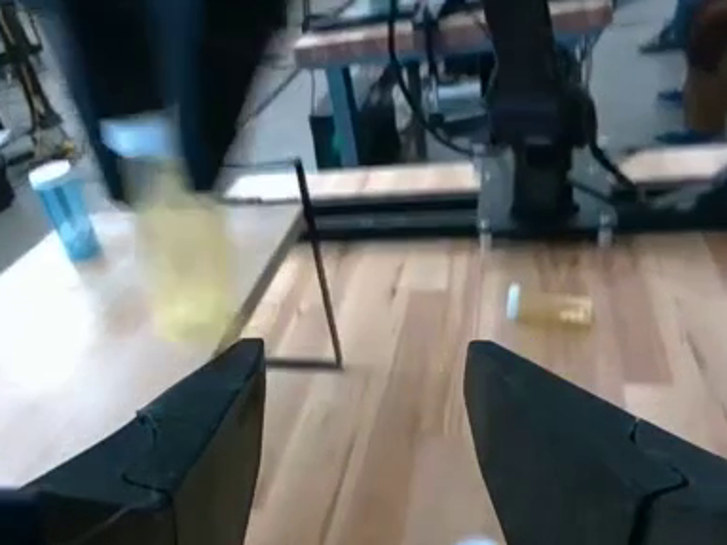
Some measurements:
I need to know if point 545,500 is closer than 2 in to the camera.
no
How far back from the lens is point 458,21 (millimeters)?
1408 mm
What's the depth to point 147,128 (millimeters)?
187 mm
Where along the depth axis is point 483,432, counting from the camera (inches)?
3.9 in
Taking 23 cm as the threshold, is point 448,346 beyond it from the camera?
yes
